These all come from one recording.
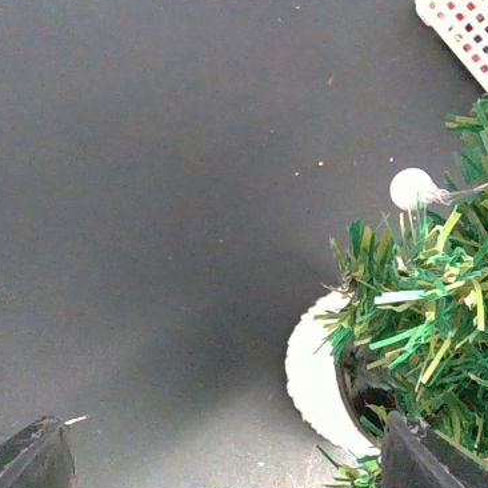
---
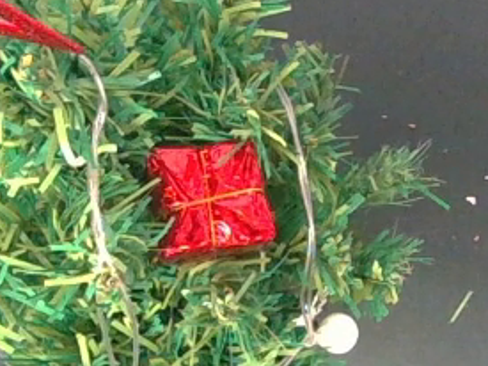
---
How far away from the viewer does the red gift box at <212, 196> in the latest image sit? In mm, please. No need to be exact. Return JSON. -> {"value_mm": 202}
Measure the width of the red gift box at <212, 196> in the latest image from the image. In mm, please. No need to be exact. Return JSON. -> {"value_mm": 31}
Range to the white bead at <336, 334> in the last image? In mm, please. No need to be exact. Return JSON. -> {"value_mm": 258}
